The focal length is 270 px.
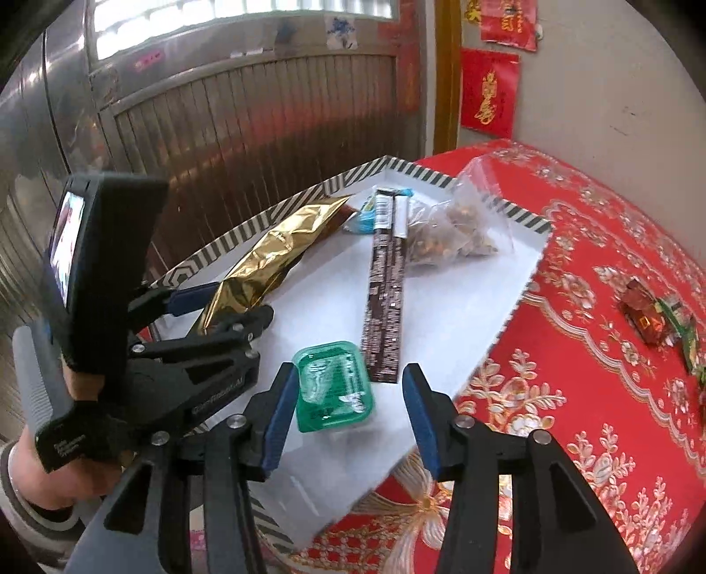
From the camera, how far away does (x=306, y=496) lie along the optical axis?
118mm

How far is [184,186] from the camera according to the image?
0.37m

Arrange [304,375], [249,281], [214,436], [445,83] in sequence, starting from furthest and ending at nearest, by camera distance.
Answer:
[445,83]
[249,281]
[304,375]
[214,436]

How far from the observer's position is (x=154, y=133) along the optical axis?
0.908ft

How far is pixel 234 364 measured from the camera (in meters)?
0.12

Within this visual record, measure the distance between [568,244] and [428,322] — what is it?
0.749ft

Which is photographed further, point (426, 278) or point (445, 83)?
point (445, 83)

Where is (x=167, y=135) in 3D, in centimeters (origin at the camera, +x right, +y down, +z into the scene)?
(-28.4, -25.4, 29.5)

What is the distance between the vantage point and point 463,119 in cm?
62.3

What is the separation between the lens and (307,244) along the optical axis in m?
0.21

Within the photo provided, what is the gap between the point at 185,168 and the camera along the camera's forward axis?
1.150 feet

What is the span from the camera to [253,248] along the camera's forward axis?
19.5cm

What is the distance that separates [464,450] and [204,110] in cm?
49.7

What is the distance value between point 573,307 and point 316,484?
25.0cm

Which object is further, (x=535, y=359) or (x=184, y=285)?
(x=184, y=285)

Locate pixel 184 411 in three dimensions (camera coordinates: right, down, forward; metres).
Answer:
(-0.065, 0.044, 0.085)

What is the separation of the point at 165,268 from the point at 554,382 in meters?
0.56

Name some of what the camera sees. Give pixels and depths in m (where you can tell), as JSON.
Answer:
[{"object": "small green plastic tub", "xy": [333, 391], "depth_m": 0.145}, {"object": "red floral tablecloth", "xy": [596, 398]}]
